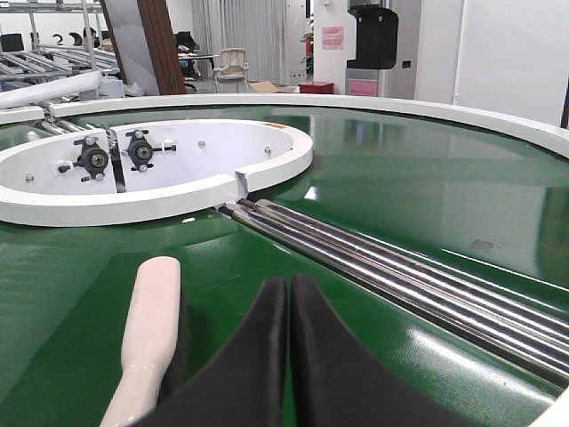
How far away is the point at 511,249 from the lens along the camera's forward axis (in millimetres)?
531

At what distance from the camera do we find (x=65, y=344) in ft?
1.263

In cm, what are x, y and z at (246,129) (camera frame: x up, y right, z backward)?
(17.6, -9.6, -111.9)

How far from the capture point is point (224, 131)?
45.06 inches

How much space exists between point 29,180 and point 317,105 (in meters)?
0.990

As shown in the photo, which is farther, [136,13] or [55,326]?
[136,13]

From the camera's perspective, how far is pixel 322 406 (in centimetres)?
6.5

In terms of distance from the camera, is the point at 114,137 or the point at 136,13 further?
the point at 136,13

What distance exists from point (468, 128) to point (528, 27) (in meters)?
2.506

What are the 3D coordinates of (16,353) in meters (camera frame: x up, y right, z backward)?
(-0.132, -0.228, -0.376)

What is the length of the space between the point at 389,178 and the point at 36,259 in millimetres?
567

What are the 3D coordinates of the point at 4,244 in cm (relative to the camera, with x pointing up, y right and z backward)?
(-5.9, -36.2, -57.4)

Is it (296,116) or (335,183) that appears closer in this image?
(335,183)

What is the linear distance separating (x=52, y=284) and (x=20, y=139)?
0.880m

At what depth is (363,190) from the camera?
736mm

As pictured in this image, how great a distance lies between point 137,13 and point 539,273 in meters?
1.976

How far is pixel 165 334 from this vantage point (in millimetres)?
301

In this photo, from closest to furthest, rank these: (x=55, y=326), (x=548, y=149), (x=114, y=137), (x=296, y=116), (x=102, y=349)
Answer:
(x=102, y=349) < (x=55, y=326) < (x=548, y=149) < (x=114, y=137) < (x=296, y=116)

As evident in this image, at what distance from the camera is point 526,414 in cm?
30.6

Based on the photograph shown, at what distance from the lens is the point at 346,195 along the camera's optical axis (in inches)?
28.36

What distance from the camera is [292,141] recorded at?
0.932m

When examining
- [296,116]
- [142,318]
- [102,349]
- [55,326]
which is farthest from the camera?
[296,116]

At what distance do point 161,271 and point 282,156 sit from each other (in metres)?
0.454
